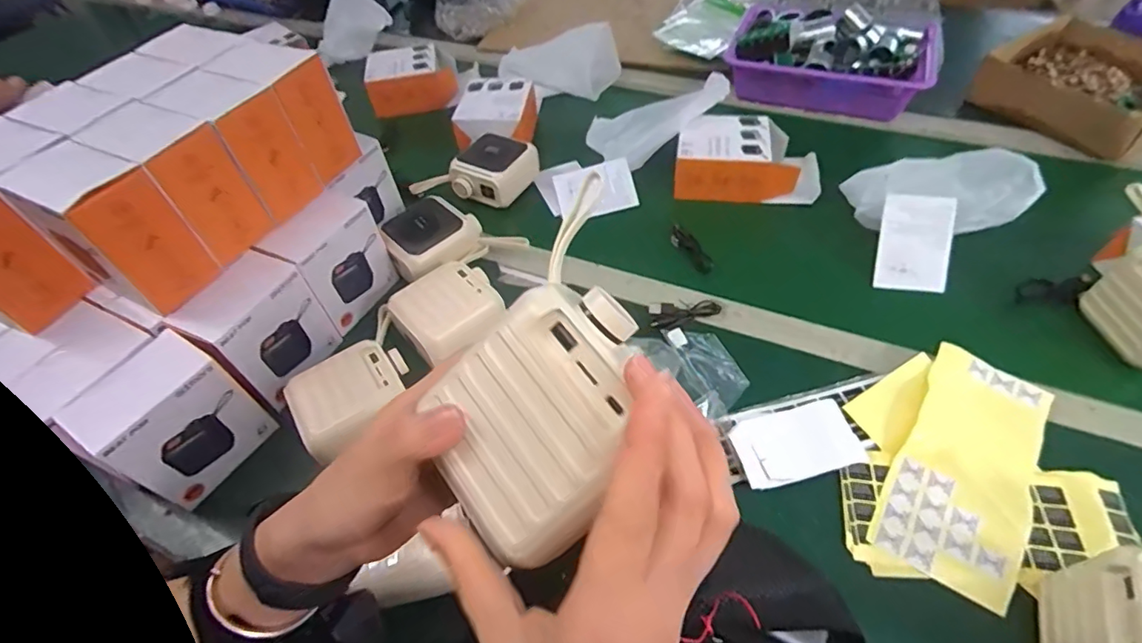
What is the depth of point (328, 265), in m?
0.530
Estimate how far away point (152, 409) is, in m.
0.420
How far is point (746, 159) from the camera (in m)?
0.653
